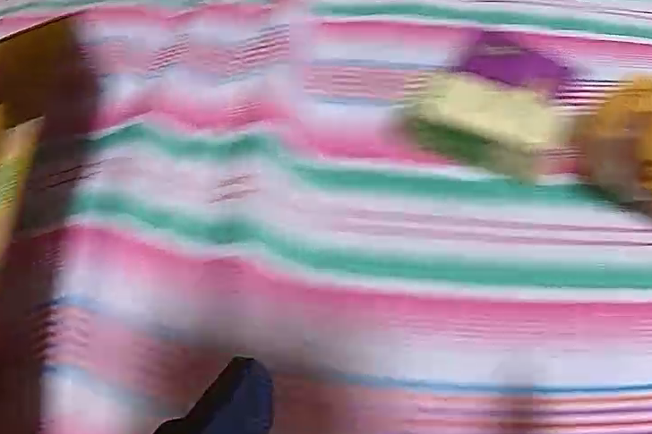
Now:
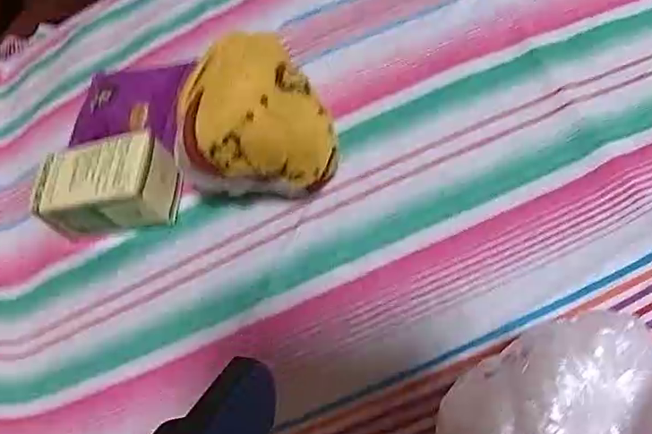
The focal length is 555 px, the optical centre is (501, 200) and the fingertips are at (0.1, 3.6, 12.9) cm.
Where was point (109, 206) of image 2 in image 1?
[501, 148]
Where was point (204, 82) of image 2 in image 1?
out of view
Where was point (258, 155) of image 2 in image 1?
out of view
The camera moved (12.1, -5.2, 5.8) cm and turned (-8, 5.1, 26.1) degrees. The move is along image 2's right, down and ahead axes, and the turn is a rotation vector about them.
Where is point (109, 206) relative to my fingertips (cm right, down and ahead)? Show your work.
Same point in image 1: (501, 148)
Lens distortion: too large to triangulate
Depth ≈ 18.3 cm
Right of the camera ≈ -15.8 cm
Down from the camera ≈ 0.2 cm
Offset = (right, down, depth) - fingertips = (-15.8, 0.2, 18.3) - (0.1, 3.6, 12.9) = (-15.9, -3.4, 5.4) cm
Is that point where the fingertips would close? no
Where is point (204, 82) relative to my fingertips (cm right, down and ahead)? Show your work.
Same point in image 1: out of view, so can't triangulate
Depth ≈ 17.9 cm
Right of the camera ≈ -10.9 cm
Down from the camera ≈ -4.3 cm
Offset = (right, down, depth) - fingertips = (-10.9, -4.3, 17.9) - (0.1, 3.6, 12.9) = (-11.0, -7.9, 5.0) cm
Is that point where the fingertips would close? no
